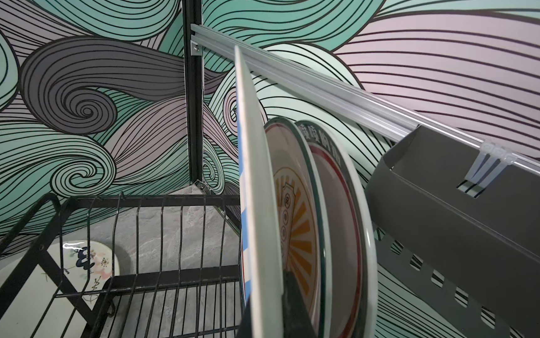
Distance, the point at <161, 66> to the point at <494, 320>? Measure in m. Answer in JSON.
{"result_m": 0.599}
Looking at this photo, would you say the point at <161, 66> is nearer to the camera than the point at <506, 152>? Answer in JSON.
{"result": false}
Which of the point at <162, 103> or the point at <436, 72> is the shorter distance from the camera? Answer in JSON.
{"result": "point at <436, 72>"}
